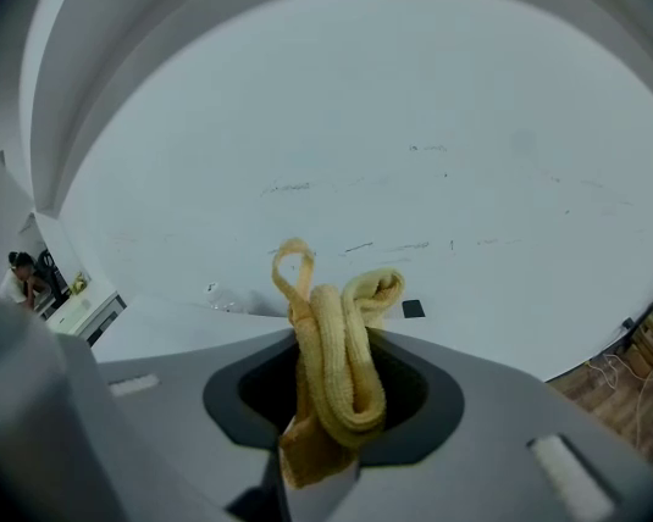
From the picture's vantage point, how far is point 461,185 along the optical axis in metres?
0.184

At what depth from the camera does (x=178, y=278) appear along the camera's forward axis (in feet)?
1.356

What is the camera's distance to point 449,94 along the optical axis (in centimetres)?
13.0

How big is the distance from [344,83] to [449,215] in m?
0.208

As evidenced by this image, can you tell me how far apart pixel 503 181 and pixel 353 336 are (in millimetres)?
265

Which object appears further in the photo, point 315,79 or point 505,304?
point 505,304

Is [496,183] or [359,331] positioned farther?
[496,183]

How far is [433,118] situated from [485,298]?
31.0 centimetres

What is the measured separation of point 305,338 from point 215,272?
13.51 inches

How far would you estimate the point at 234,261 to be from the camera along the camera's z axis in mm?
328

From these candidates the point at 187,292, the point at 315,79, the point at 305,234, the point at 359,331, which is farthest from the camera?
the point at 187,292

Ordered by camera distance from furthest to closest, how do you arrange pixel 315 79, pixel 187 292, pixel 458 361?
pixel 187 292 → pixel 315 79 → pixel 458 361

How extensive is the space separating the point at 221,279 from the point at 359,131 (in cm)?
37.3

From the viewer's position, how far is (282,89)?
6.45 inches

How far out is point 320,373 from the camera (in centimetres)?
9.1

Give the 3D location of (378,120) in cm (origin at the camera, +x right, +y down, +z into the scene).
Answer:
(5.7, -15.7, 16.6)

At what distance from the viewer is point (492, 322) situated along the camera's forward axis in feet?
0.988

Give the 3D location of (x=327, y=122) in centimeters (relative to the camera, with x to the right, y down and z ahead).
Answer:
(-0.1, -15.9, 17.9)

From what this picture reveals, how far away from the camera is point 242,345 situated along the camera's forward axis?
82mm

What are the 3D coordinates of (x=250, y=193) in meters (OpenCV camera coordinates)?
(-0.111, -0.096, 0.247)

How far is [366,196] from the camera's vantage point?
21.9 cm

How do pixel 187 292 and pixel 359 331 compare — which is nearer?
pixel 359 331

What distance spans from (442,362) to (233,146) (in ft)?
1.008
